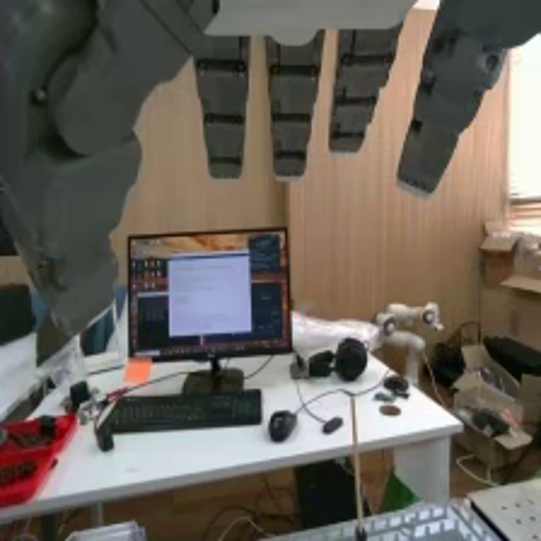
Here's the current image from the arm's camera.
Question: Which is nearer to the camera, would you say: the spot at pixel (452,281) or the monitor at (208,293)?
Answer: the monitor at (208,293)

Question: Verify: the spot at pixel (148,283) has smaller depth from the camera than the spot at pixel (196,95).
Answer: yes

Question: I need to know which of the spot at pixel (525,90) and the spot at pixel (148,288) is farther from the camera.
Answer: the spot at pixel (525,90)

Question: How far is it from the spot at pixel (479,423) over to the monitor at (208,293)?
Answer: 1.82 meters

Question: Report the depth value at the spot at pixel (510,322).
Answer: 2.79 meters

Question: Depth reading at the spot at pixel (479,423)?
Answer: 1.98 meters

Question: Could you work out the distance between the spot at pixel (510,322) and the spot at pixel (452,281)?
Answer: 0.51 meters

